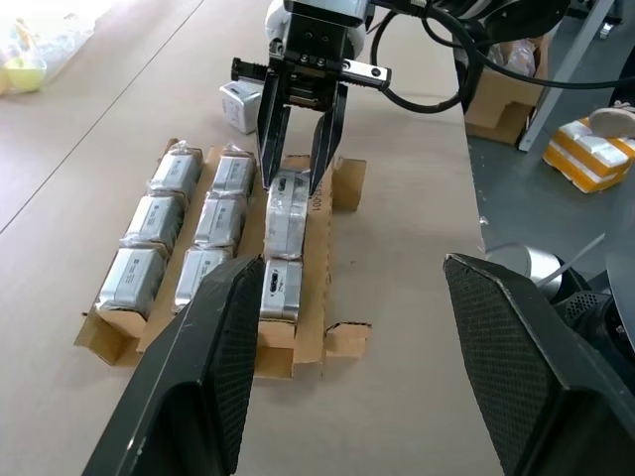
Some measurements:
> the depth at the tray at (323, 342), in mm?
221 millimetres or so.
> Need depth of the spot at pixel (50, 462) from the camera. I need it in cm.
I'd say 20 centimetres.
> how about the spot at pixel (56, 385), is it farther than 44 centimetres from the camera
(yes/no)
No.
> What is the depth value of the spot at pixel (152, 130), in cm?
Its depth is about 39 centimetres.
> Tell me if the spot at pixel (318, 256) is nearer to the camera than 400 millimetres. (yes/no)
Yes.
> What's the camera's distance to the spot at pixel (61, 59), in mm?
Approximately 414 millimetres.
